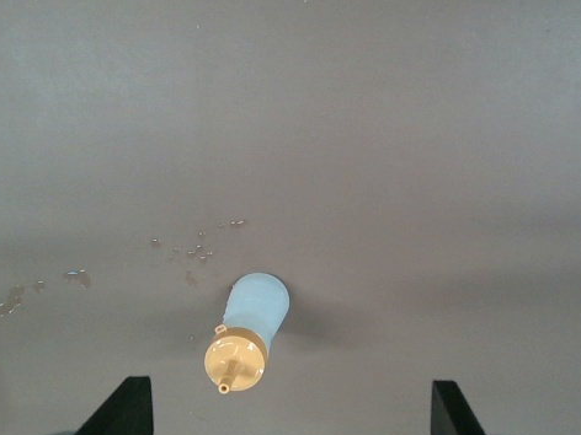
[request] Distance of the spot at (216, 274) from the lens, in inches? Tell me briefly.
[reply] The z-distance from the camera to the spot at (216, 274) is 22.7 in.
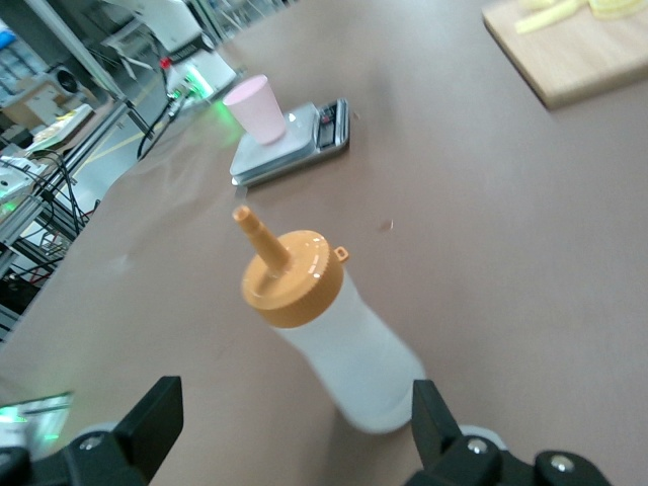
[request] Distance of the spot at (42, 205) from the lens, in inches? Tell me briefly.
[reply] The z-distance from the camera to the spot at (42, 205) is 56.0 in.
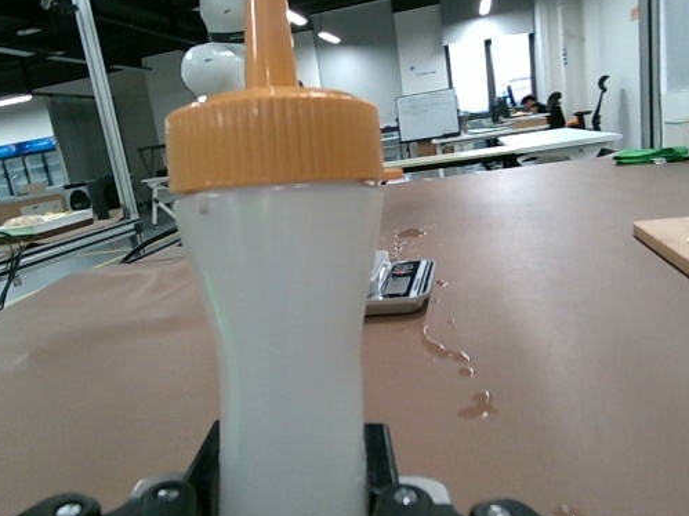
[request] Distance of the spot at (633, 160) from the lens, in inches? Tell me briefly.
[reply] The z-distance from the camera to the spot at (633, 160) is 55.9 in.
